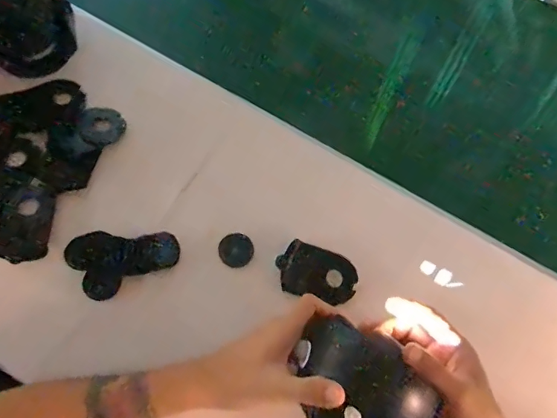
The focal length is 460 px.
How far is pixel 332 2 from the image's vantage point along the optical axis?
2.812ft

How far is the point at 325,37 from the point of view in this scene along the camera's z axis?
2.943 ft

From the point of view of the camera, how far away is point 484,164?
2.949ft

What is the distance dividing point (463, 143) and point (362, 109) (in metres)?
0.210

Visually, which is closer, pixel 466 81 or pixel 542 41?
pixel 542 41

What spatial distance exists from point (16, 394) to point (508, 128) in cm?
85.8

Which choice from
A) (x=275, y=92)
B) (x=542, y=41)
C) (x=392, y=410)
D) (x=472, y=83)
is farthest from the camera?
(x=275, y=92)

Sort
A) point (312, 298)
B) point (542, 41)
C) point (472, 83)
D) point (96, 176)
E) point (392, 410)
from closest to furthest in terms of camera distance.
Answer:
point (392, 410) < point (312, 298) < point (96, 176) < point (542, 41) < point (472, 83)

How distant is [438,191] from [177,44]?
0.625 metres

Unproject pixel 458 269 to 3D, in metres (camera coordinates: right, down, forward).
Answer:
(0.250, 0.084, 0.641)

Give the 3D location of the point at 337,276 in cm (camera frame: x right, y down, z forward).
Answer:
(6.4, 7.4, 50.3)

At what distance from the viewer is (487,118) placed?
0.869m

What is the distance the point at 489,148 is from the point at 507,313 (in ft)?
1.305

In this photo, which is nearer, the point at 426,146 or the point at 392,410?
the point at 392,410

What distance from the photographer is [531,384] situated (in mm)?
538

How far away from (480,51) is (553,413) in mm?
601

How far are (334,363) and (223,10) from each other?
75.3 cm

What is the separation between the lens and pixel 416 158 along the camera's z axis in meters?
0.952

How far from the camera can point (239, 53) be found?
93.7cm

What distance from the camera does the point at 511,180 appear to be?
0.901m

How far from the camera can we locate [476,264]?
2.078ft

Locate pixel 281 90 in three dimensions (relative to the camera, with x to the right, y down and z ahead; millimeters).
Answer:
(6, -244, 955)

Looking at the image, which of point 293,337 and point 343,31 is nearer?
point 293,337
